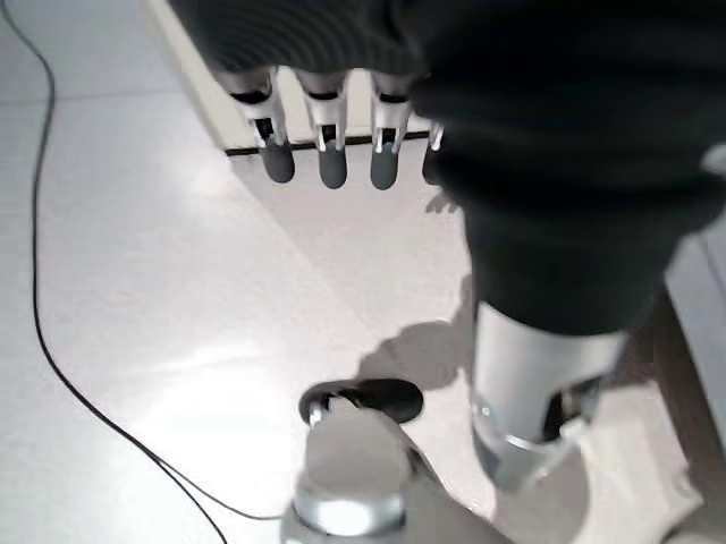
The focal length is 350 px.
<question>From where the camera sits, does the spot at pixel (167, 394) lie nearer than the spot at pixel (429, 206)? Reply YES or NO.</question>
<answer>YES.</answer>
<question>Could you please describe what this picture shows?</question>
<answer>A close view from a robot shows black and silver mechanical parts with dark-tipped fingers above a pale, shiny floor.</answer>
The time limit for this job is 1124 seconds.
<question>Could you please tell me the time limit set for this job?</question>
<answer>1124 seconds</answer>
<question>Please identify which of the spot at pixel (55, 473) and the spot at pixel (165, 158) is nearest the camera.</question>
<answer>The spot at pixel (55, 473) sits closer.</answer>
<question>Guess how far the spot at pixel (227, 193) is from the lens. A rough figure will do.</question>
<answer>I'd say 56cm.</answer>
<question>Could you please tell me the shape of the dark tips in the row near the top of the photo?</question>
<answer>They are elongated with rounded ends.</answer>
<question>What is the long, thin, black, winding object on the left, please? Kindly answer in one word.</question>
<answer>Cable</answer>
